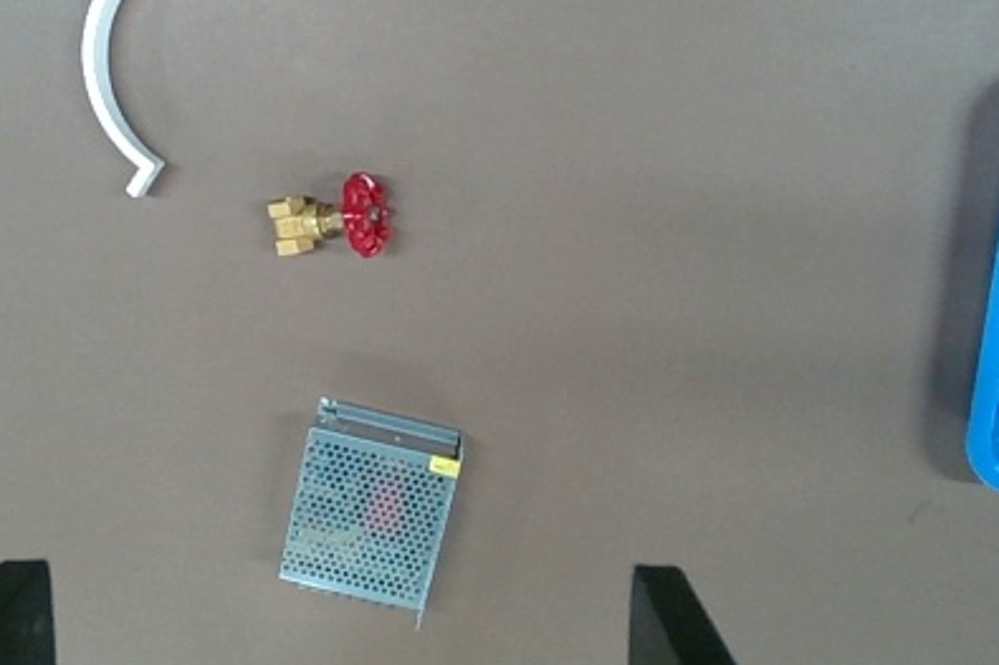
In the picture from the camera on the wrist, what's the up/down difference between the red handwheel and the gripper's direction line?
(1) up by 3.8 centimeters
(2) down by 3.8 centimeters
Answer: (1) up by 3.8 centimeters
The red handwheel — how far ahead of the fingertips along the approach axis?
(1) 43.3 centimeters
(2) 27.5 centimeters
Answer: (1) 43.3 centimeters
